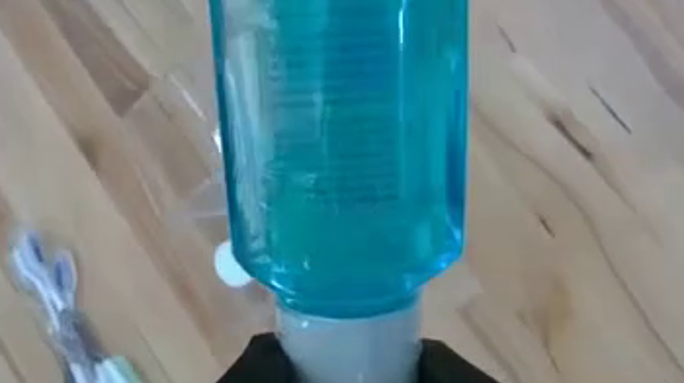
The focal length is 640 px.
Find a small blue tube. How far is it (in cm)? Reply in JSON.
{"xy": [337, 98], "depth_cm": 8.3}
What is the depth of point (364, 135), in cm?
8.4
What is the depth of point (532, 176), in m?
0.321
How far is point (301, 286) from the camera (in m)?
0.090
